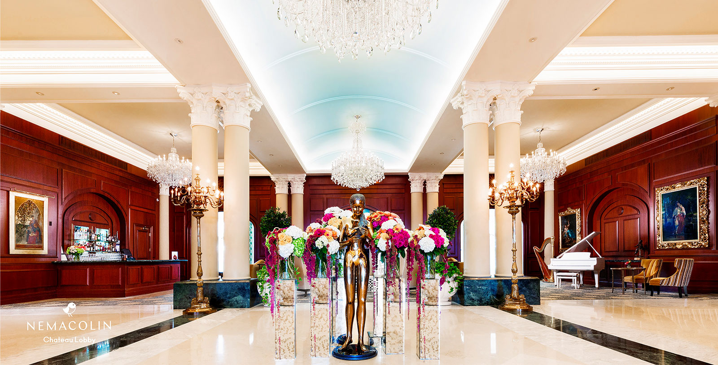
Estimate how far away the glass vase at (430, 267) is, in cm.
423.0
